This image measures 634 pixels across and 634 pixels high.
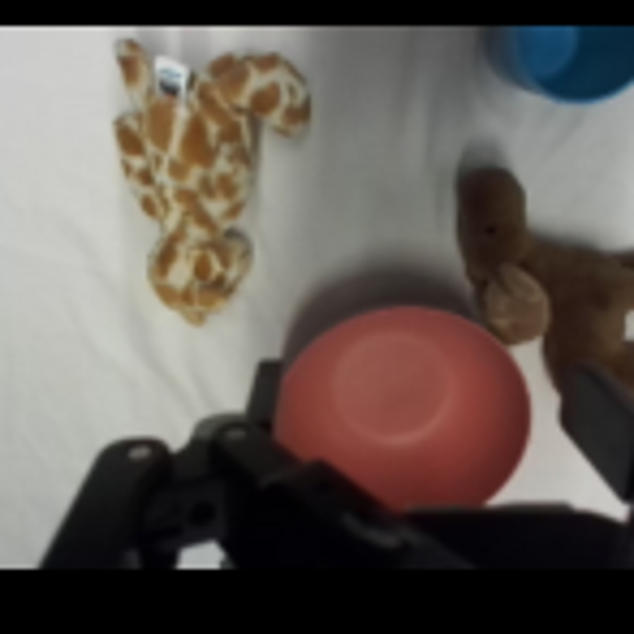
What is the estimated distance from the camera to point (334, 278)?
38.6 cm

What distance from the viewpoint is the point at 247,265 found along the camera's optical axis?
37.5cm

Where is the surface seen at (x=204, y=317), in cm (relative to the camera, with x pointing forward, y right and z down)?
(35.0, -7.4, 0.0)

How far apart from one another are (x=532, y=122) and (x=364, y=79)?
11.7 centimetres

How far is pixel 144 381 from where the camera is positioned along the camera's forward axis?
1.381ft

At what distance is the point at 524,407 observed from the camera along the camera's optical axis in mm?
349

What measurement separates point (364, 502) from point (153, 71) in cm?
27.5

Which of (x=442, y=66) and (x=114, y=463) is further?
(x=442, y=66)

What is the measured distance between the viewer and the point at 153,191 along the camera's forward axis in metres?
0.343

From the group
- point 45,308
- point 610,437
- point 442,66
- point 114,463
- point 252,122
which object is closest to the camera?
point 114,463

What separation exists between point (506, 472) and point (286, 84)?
294 mm

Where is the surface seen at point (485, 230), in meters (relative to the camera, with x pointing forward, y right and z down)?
(0.327, 0.107, -0.055)

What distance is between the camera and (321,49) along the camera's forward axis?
0.334m

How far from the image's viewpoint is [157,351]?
0.411m

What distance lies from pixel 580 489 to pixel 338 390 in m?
0.225

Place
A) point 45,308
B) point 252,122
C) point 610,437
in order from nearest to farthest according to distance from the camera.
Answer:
point 610,437 < point 252,122 < point 45,308

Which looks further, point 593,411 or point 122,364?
point 122,364

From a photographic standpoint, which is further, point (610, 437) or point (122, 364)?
point (122, 364)

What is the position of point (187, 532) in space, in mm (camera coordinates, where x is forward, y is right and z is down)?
(104, -25, 42)

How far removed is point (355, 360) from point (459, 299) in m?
0.091

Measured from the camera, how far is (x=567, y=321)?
344 mm

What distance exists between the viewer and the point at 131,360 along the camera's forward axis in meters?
0.415

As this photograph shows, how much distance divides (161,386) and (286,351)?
0.105 m
